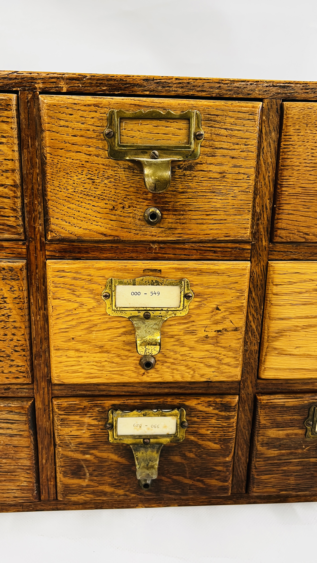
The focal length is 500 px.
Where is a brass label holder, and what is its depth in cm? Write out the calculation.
Position in the image: (154, 152)
Edges: (105, 138), (199, 150)
Span in pixels = sqrt((199 - 105)^2 + (150 - 138)^2) = 95 px
Actual span ≈ 6.9 cm
Distance = focal length * actual span / span in pixels = 500 * 6.9 / 95 = 36.3 cm
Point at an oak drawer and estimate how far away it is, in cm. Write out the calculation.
Position in the image: (120, 183)
Edges: (44, 169), (254, 176)
Span in pixels = sqrt((254 - 44)^2 + (176 - 169)^2) = 210 px
Actual span ≈ 15.6 cm
Distance = focal length * actual span / span in pixels = 500 * 15.6 / 210 = 37.1 cm
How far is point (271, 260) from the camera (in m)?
0.399
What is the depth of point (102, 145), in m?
0.366
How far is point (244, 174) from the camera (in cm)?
38.0
